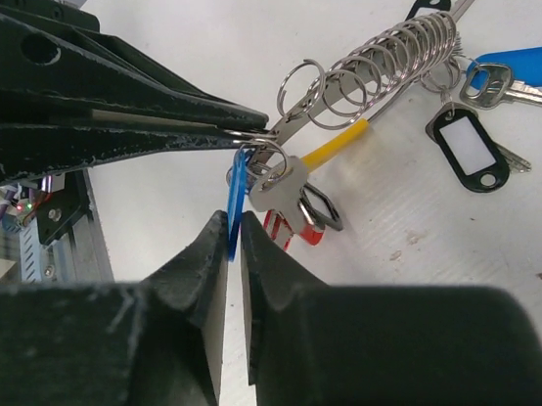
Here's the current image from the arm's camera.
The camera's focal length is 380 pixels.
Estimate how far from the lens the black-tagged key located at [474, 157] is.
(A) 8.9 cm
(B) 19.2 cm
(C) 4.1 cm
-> (B) 19.2 cm
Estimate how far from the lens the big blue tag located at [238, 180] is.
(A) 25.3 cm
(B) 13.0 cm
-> (B) 13.0 cm
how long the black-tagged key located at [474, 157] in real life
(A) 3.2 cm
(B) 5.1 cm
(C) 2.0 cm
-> (B) 5.1 cm
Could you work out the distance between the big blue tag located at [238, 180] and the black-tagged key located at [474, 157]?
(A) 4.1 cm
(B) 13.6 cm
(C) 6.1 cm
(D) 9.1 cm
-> (B) 13.6 cm
